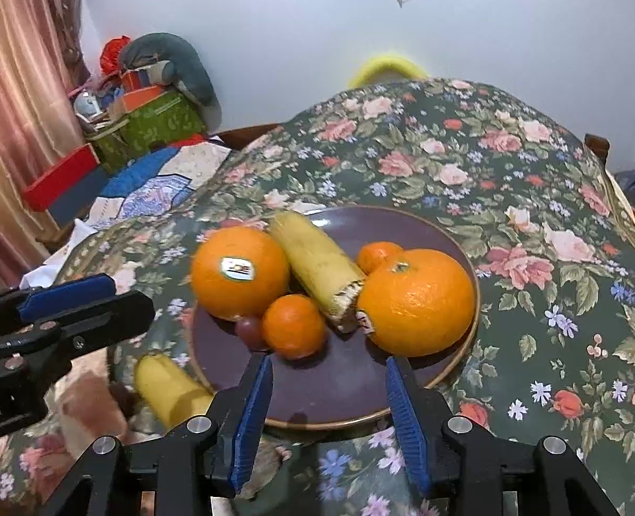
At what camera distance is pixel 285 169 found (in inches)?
15.73

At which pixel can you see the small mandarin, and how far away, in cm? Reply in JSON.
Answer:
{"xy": [294, 326], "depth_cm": 18.0}

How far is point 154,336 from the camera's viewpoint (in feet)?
0.738

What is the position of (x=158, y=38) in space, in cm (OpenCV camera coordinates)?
(-77.4, -108.6, 119.5)

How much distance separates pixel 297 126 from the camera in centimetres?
56.4

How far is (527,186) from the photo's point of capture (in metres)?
0.305

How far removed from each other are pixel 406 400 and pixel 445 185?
317mm

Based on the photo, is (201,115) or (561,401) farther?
(201,115)

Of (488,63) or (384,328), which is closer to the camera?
(384,328)

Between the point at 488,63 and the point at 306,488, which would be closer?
the point at 306,488

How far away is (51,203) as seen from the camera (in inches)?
31.08

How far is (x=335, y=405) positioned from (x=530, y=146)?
435 millimetres

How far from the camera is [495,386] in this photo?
0.152 meters

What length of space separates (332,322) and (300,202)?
0.196 meters

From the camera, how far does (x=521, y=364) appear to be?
15.7 centimetres

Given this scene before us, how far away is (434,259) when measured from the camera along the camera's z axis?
0.528 ft

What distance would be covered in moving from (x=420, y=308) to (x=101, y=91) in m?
1.983

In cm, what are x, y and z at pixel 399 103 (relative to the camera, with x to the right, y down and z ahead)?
(12.6, -24.2, 46.0)
